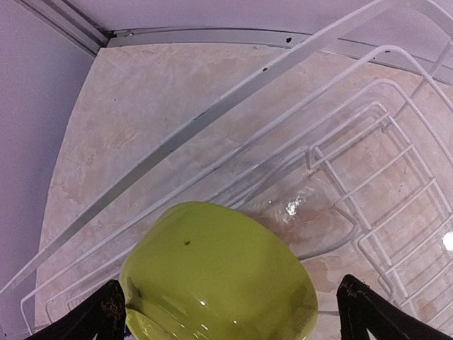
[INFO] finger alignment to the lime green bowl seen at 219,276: Left 0.2 inches and up 0.4 inches.
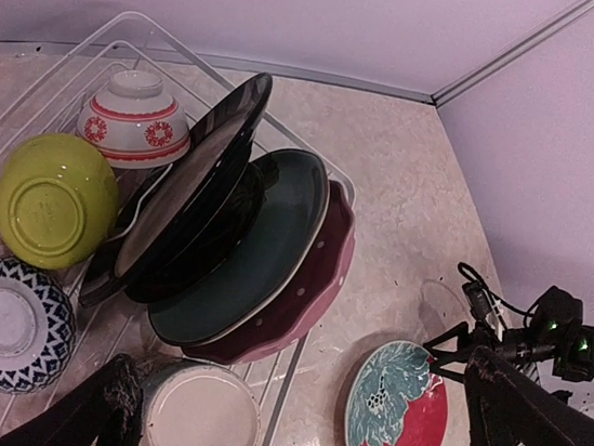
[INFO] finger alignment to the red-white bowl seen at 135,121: Left 5.2 inches and up 0.2 inches.
